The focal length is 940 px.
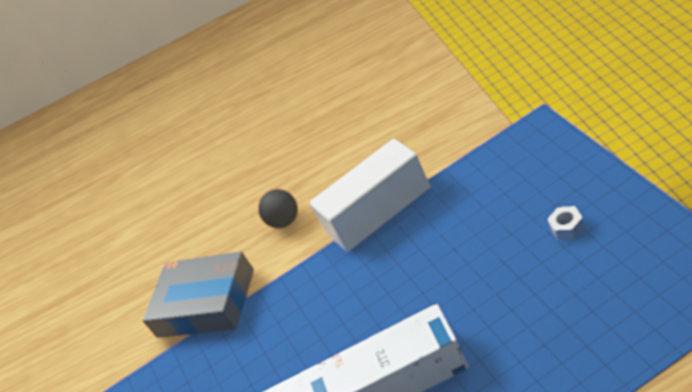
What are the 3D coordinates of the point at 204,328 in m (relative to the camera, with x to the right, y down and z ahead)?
(-0.131, 0.123, 0.879)

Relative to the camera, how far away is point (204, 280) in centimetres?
89.3

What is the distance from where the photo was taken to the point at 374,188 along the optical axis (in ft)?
2.86

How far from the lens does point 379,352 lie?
0.74 m

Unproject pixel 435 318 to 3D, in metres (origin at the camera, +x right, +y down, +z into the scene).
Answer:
(0.071, 0.097, 0.740)

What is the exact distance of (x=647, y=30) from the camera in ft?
6.73

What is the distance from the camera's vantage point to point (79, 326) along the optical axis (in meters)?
0.96

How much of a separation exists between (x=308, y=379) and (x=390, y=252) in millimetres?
170

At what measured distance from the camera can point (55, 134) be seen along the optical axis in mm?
1259

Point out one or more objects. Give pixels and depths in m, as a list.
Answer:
- nut [564,218]: 0.809 m
- box [198,295]: 0.881 m
- ball [277,208]: 0.927 m
- block [370,195]: 0.873 m

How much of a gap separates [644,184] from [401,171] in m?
0.22

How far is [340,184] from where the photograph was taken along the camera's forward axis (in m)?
0.89

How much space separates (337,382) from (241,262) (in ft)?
0.68

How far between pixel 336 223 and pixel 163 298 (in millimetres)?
181

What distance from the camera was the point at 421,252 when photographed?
853 mm
